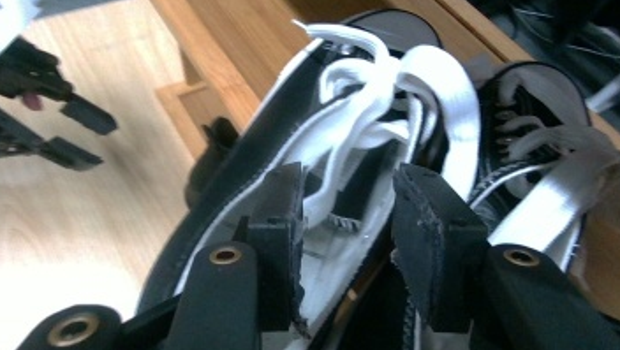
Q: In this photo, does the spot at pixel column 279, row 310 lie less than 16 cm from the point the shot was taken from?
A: Yes
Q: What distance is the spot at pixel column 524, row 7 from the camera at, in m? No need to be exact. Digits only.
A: 1.61
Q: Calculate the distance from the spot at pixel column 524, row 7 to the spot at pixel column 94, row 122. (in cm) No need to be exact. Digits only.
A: 181
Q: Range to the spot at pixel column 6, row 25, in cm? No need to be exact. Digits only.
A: 24
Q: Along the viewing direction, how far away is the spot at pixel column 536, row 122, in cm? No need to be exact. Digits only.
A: 18
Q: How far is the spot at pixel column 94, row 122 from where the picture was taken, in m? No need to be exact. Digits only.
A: 0.32
